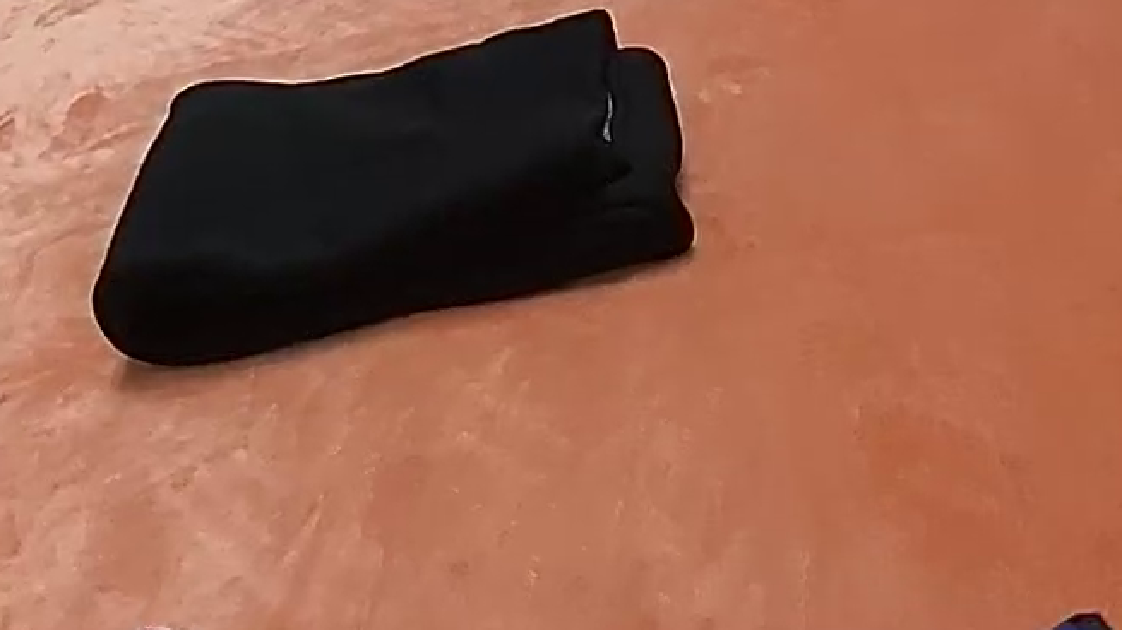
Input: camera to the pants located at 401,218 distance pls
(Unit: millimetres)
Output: 476 millimetres.
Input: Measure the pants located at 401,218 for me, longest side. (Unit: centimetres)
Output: 29.5 centimetres.
